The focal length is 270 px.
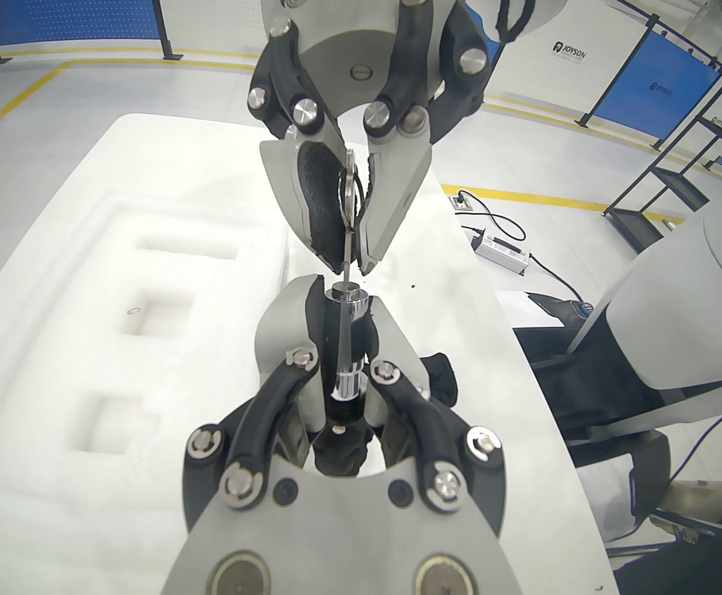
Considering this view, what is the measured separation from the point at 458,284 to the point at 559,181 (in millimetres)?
2414

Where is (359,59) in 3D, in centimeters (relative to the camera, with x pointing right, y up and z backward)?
(0.5, 8.6, -9.2)

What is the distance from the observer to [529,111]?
2.78 metres

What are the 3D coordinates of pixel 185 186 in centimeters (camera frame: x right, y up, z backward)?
(-23.1, 16.8, -37.9)

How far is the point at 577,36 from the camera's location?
2208 mm

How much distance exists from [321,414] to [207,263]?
0.24 metres

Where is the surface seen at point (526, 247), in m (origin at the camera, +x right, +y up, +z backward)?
(1.002, 0.304, -1.460)

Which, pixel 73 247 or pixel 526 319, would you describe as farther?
pixel 526 319

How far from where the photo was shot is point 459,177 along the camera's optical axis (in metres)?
1.76

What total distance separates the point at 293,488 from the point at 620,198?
290.8 cm

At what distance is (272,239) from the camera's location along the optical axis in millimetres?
306

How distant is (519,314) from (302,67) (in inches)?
30.06

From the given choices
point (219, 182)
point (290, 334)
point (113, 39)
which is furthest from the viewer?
point (113, 39)

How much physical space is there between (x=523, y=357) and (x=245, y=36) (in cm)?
317.2

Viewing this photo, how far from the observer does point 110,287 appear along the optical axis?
241mm

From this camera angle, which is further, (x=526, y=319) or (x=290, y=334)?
(x=526, y=319)

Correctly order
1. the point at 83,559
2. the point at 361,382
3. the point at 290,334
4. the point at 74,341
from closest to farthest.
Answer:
the point at 290,334, the point at 361,382, the point at 83,559, the point at 74,341

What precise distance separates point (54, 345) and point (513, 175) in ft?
8.06

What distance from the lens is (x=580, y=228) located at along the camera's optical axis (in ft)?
5.54

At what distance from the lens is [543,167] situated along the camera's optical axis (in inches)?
83.07

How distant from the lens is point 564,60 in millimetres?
2390

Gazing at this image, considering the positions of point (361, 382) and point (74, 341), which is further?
point (74, 341)

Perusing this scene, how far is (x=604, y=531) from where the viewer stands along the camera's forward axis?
1.443 feet
